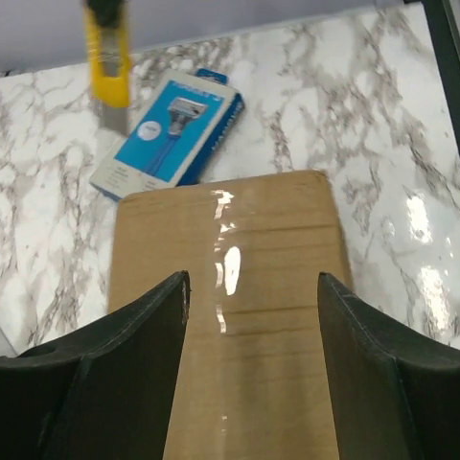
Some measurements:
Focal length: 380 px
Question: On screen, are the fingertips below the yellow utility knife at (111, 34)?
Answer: Yes.

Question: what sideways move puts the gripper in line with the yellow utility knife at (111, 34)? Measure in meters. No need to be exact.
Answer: 0.08 m to the left.

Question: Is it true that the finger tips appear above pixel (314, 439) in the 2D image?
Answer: Yes.

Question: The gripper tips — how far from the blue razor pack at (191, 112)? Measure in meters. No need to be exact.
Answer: 0.38 m.

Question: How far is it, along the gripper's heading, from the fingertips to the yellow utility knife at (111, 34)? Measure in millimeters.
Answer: 140 mm.

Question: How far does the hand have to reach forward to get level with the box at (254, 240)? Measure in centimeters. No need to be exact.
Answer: 6 cm.

